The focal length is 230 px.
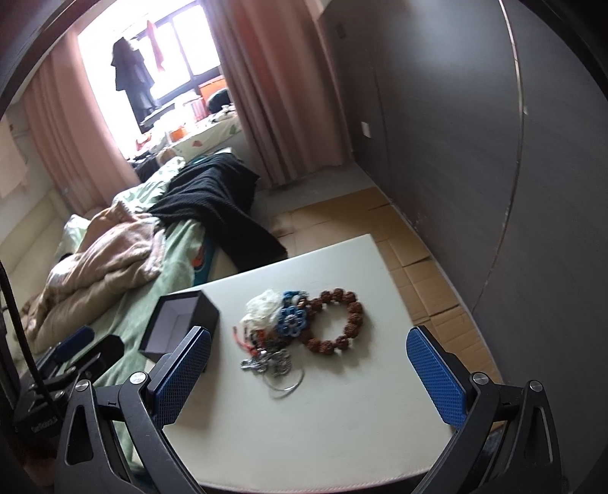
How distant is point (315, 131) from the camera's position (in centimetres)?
143.1

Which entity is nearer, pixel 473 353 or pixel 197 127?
pixel 473 353

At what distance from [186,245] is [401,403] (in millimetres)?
660

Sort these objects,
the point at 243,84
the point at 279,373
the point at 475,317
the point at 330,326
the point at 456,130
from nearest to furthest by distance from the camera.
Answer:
the point at 279,373 → the point at 330,326 → the point at 456,130 → the point at 475,317 → the point at 243,84

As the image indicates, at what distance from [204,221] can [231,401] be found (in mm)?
653

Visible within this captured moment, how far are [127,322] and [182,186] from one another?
796 millimetres

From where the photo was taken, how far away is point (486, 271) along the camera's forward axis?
517 mm

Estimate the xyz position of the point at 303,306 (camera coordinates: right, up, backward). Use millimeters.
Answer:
(-6, -60, -309)

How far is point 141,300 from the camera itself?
18.38 inches

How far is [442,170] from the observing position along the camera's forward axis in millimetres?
602

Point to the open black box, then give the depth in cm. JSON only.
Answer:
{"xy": [179, 327], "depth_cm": 36.9}

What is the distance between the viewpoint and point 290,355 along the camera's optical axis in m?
0.286

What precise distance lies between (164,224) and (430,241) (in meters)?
1.011

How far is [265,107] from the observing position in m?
1.256

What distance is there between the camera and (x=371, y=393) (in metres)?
0.221

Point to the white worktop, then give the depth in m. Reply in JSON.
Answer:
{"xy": [342, 418], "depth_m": 0.210}

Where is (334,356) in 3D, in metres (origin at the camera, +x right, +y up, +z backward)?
(0.034, -0.115, -0.268)

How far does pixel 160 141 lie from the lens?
1752 millimetres

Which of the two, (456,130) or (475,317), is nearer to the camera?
(456,130)
